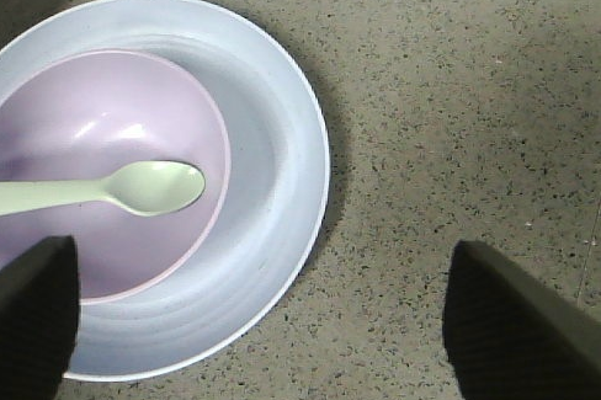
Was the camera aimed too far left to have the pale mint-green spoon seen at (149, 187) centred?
no
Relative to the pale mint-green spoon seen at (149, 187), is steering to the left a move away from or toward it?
toward
